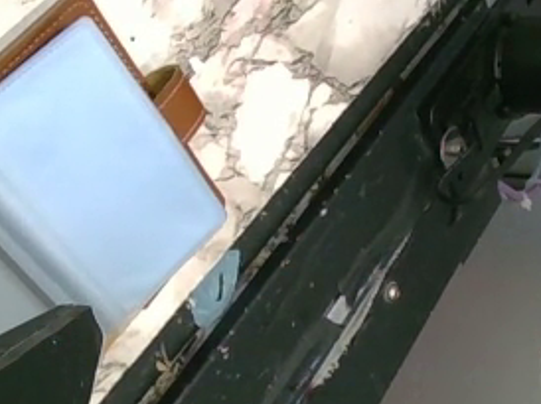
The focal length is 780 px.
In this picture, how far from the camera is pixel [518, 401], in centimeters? 58.4 centimeters
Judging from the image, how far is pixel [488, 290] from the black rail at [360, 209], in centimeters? 16.8 centimeters
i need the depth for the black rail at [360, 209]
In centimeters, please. 41.0 centimeters
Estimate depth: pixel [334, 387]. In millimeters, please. 400 millimeters
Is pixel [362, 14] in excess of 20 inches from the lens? No
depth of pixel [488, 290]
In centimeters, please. 52.8 centimeters
